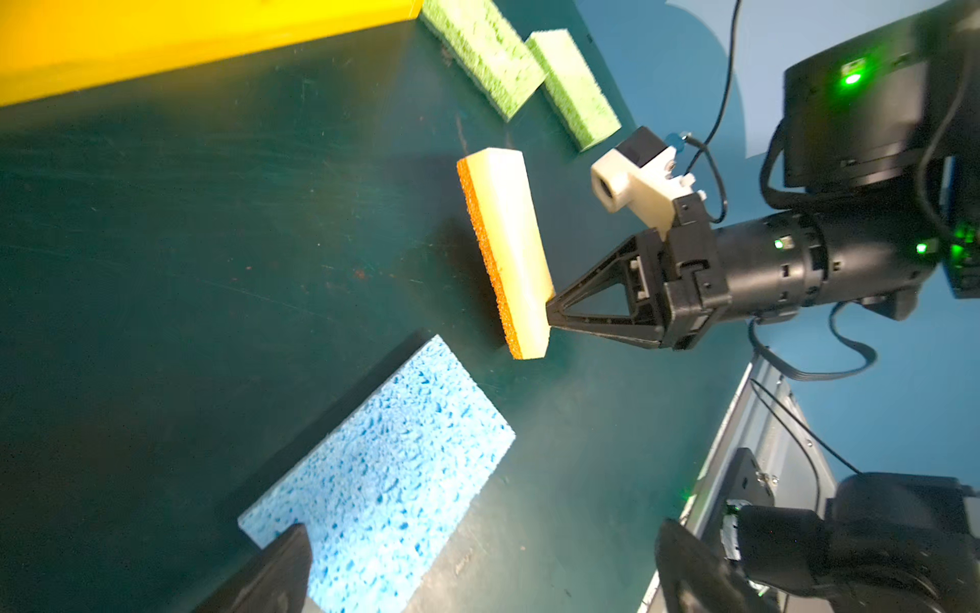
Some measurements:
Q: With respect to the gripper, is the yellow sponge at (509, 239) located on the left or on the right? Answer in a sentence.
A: Relative to the end effector, the yellow sponge at (509, 239) falls on the right.
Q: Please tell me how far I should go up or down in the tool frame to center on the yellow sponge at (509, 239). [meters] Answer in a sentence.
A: In the gripper frame, the vertical correction needed to align with the yellow sponge at (509, 239) is 0.043 m up.
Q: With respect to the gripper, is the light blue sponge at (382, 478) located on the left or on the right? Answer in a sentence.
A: Relative to the end effector, the light blue sponge at (382, 478) falls on the left.
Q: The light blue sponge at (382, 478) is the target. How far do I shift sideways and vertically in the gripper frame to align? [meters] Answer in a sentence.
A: The sideways and vertical offset from the gripper's axis to the light blue sponge at (382, 478) is 0.046 m left and 0.042 m down.
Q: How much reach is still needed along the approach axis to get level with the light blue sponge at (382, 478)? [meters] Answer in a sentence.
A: The approach depth from the fingertips to the light blue sponge at (382, 478) is about 0.057 m.
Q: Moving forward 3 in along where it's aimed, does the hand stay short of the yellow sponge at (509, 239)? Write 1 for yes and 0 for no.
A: 1
